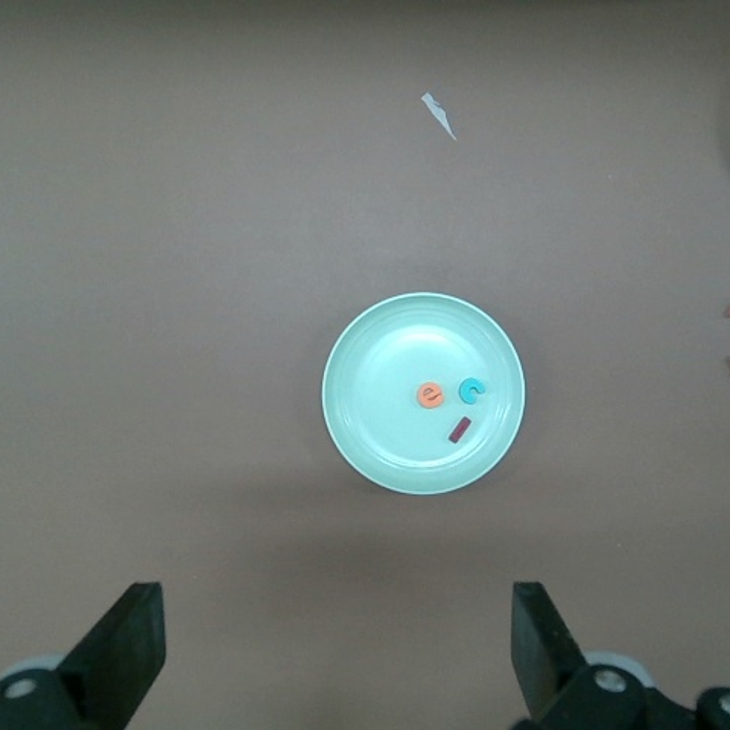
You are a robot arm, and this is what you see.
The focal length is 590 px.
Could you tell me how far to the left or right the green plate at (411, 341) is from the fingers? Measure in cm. Right: 4.4cm
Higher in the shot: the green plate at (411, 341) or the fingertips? The green plate at (411, 341)
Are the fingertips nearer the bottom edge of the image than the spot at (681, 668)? No
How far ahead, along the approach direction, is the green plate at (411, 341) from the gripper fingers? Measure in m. 0.436m
